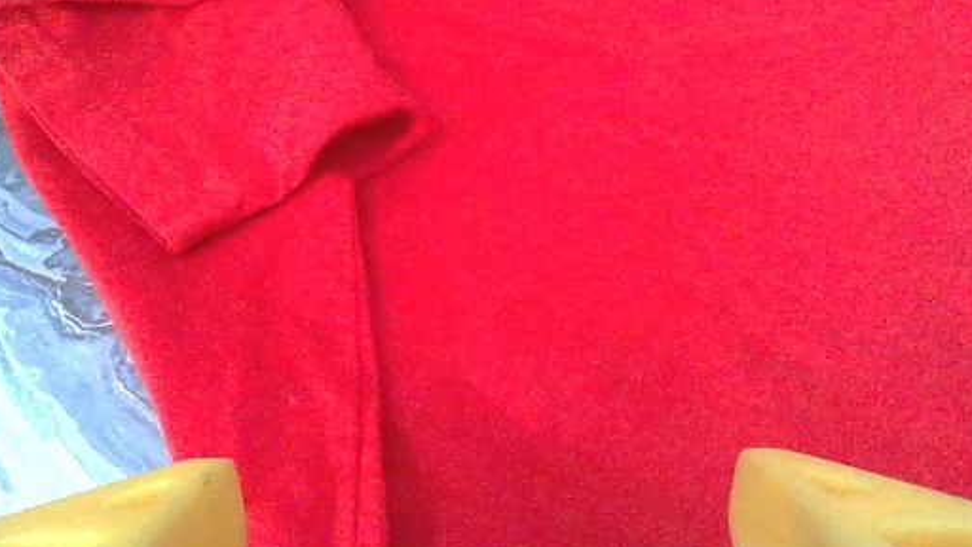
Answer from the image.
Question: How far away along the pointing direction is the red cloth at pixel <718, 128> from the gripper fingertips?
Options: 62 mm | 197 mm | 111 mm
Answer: 197 mm

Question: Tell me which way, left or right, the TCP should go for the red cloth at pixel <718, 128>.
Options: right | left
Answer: right

